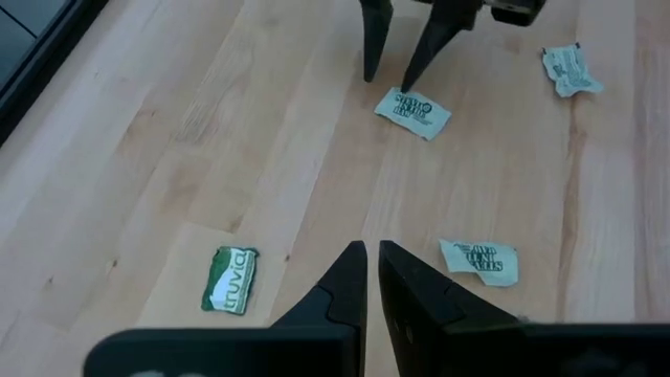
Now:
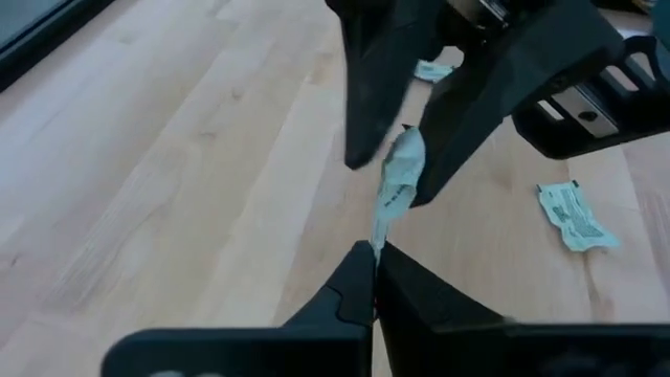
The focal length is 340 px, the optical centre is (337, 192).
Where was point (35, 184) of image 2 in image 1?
[151, 63]
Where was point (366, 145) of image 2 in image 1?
moved
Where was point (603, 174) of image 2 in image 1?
[608, 37]
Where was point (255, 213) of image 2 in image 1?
[312, 77]
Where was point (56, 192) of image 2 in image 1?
[167, 68]
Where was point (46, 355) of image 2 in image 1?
[186, 165]
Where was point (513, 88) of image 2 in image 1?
moved
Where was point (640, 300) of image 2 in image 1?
[610, 131]
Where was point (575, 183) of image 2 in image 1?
[577, 45]
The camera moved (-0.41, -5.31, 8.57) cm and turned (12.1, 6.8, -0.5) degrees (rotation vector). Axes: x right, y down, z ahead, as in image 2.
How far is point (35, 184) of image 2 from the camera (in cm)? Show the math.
Match in image 1: (151, 63)
Lens distortion: small
Corrected for the turn = (151, 63) rotated by (-12.1, -6.8, 0.5) degrees = (108, 132)
Parallax in x = 108 - 35 = 73 px
Pixels from centre = 108 - 337 = -229 px
Depth = (focal length · move right - pixels from centre · move ahead) / parallax = (340 · (-0.41) - (-229) · 8.57) / 73 = (-139.4 - (-1962.53)) / 73 = 1823.13 / 73 = 25.0 cm
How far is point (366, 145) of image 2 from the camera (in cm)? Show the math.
Match in image 1: it moved, so can't triangulate
Depth by eye ≈ 8.9 cm
